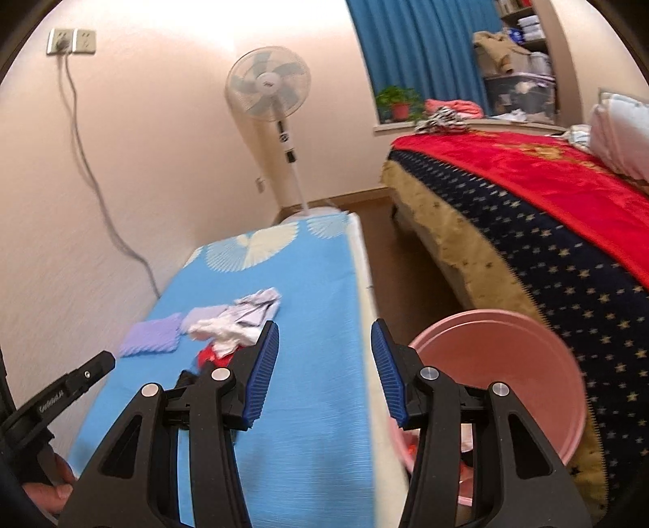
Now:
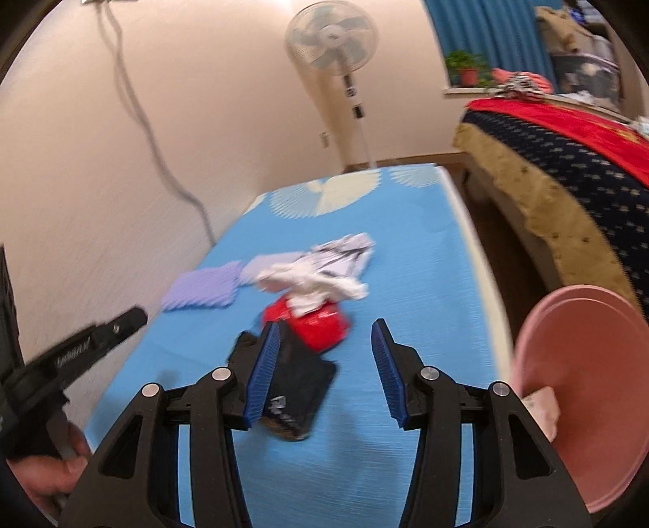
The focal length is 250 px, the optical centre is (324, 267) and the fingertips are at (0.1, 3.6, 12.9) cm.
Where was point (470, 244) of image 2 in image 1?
[362, 289]
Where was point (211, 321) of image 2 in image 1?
[161, 364]
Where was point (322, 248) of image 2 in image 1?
[241, 302]
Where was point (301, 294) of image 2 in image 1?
[222, 341]
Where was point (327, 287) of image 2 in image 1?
[238, 335]
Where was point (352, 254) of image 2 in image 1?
[264, 305]
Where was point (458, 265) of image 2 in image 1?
[347, 308]
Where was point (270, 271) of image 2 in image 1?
[197, 326]
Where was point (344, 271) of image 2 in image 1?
[258, 319]
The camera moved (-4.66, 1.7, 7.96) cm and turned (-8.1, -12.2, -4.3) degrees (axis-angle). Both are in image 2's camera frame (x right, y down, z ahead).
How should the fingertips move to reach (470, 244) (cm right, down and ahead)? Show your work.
In image 1: (362, 289)
Lens distortion: too large to triangulate
Depth ≈ 26.2 cm
Right of the camera ≈ 17.5 cm
Down from the camera ≈ -2.7 cm
Offset = (right, down, depth) − fingertips = (17.5, -2.7, 26.2) − (0.1, 3.6, 12.9) = (17.4, -6.3, 13.3) cm
Between the fingers? no
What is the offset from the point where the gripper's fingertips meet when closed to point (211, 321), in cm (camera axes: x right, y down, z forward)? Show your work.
In image 1: (161, 364)
Lens distortion: too large to triangulate
Depth ≈ 30.5 cm
Right of the camera ≈ -15.2 cm
Down from the camera ≈ 7.3 cm
Offset = (right, down, depth) − fingertips = (-15.2, 7.3, 30.5) − (0.1, 3.6, 12.9) = (-15.3, 3.7, 17.6) cm
Between the fingers? no
